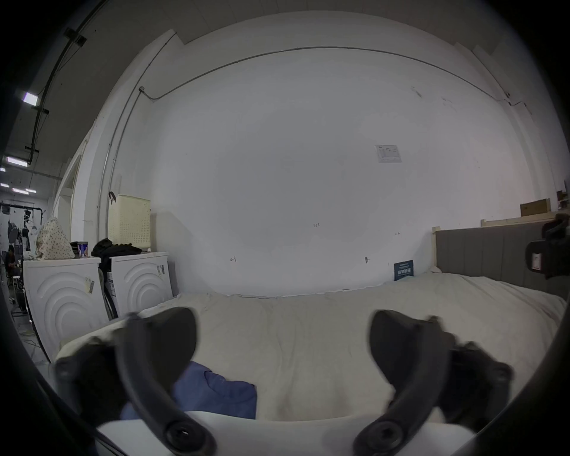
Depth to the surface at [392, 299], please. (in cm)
It's roughly 71.7 cm from the lens.
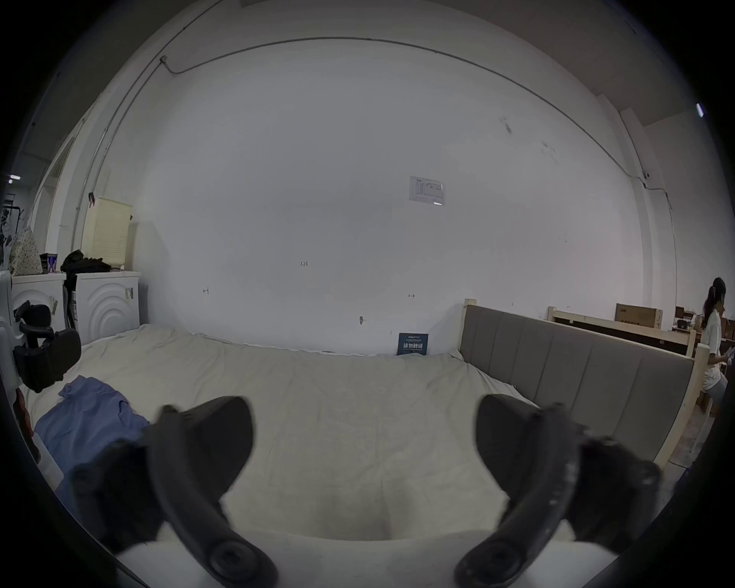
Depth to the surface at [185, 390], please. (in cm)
It's roughly 48.4 cm from the lens.
